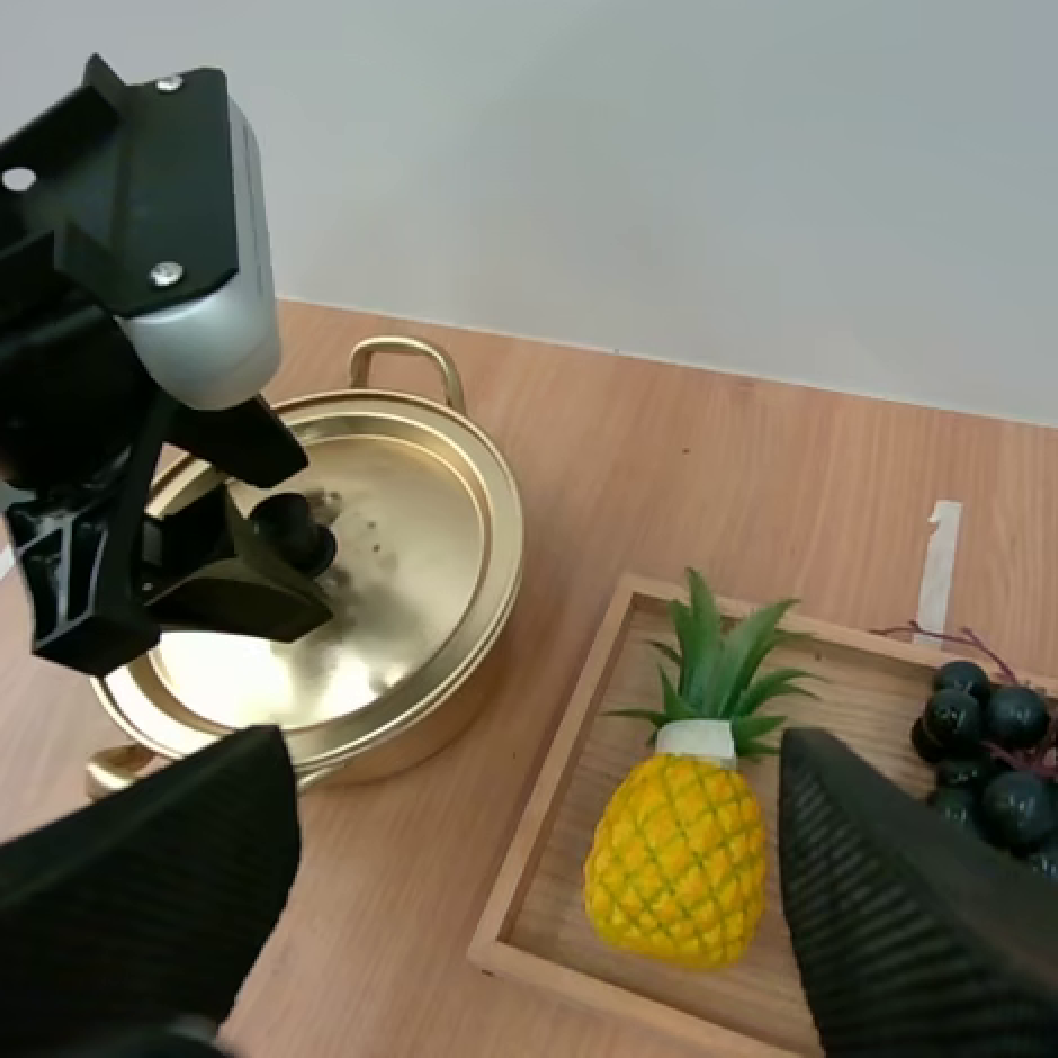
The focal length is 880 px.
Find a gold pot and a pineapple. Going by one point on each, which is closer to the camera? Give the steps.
Gold pot: pixel (408, 482), depth ≈ 35.6 cm
Pineapple: pixel (678, 854), depth ≈ 26.8 cm
Comparison: 26.8 < 35.6
Answer: pineapple
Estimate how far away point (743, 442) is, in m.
0.445
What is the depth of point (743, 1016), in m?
0.290
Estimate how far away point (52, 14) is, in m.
0.419
